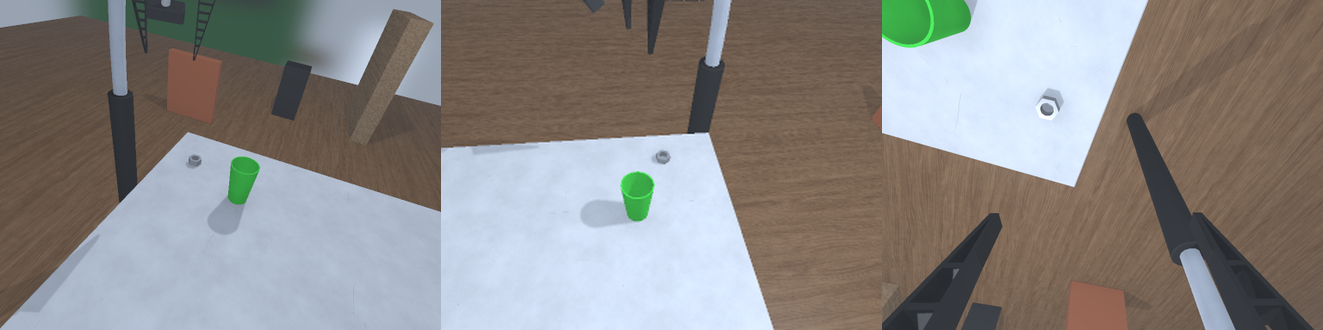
### How far away does the nut at column 1043, row 112 sit from the point where this was shot in m? Answer in JSON.
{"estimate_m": 0.380}

### How far away does point column 1222, row 147 sit from the point where this was shot in m? Answer in JSON.
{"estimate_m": 1.433}

### How far away does the cup at column 915, row 22 sit from the point where this was shot in m? Answer in JSON.
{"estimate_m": 0.280}

### How far away does point column 1149, row 17 sit from the point where this was shot in m? Answer in JSON.
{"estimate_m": 1.073}

### How far away does point column 905, row 48 sit from the point where this was shot in m? Answer in JSON.
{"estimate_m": 0.335}

### How far away does point column 1115, row 293 sit from the point where this was shot in m? Answer in JSON.
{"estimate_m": 2.127}

### Report the depth value at point column 1068, row 198. In m, please. Answer in JSON.
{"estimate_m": 1.604}

